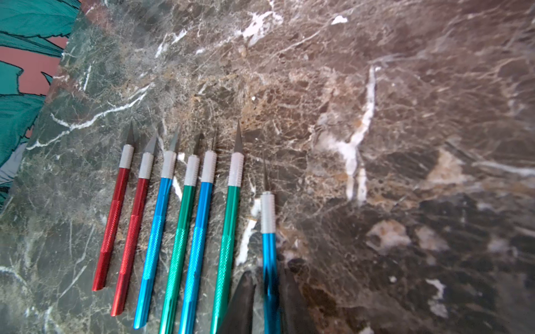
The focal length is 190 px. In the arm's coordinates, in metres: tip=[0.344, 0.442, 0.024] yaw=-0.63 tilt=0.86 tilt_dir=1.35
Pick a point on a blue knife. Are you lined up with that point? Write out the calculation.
Blue knife: at (267, 248)
Going straight down, the gripper lands at: (267, 277)
Offset right in the picture ≈ 0.001 m
Offset up in the picture ≈ 0.013 m
Picture right, in the arm's axes = (cos(yaw), sin(yaw)) = (cos(-0.63), sin(-0.63)) = (0.808, -0.589)
Picture up, in the arm's axes = (-sin(yaw), cos(yaw)) = (0.589, 0.808)
Move = offset right * picture right + offset up * picture up = 0.001 * (0.808, -0.589) + 0.013 * (0.589, 0.808) = (0.008, 0.010) m
Goal = tip + move = (0.344, 0.442) + (0.008, 0.010) = (0.352, 0.452) m
Length of the move = sqrt(0.008^2 + 0.010^2) = 0.013 m
Lined up (within 0.02 m)? 0.013 < 0.02, so yes
